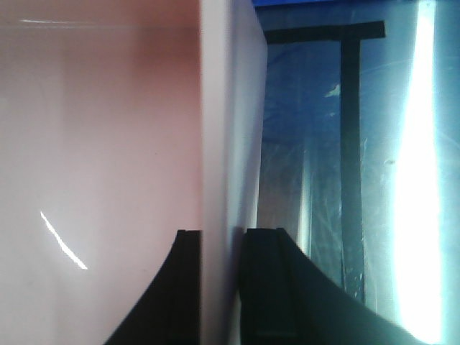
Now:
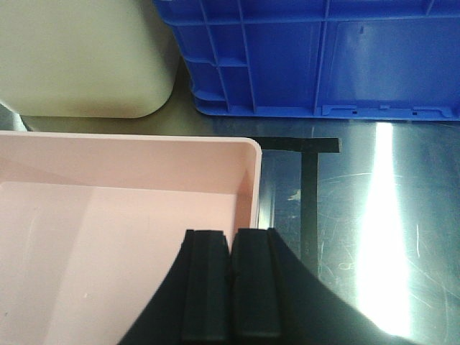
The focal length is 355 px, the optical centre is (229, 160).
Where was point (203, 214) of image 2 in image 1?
hidden
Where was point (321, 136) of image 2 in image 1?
[363, 21]
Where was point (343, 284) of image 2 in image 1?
[389, 181]
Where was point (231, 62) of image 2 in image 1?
out of view
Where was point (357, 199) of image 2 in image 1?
[407, 89]
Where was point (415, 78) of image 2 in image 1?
out of view
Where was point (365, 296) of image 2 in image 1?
[414, 192]
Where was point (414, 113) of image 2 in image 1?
out of view
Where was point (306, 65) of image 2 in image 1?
out of view
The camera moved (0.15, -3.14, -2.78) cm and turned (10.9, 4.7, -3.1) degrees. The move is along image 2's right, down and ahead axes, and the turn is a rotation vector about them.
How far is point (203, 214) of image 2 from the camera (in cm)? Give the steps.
Same point in image 1: hidden, so can't triangulate
Depth by eye ≈ 35.8 cm
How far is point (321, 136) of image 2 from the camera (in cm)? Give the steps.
Same point in image 1: (363, 21)
Lens distortion: small
Without the rotation = (363, 21) rotated by (-10.9, -4.7, 3.1) degrees = (330, 103)
Parallax in y = 103 - 136 = -33 px
Pixels from centre = 103 - 160 = -57 px
Depth = (focal length · move down - pixels from centre · move ahead) / parallax = (355 · (-3.14) - (-57) · (-2.78)) / (-33) = (-1114.7 - 158.46) / (-33) = -1273.16 / (-33) = 38.6 cm
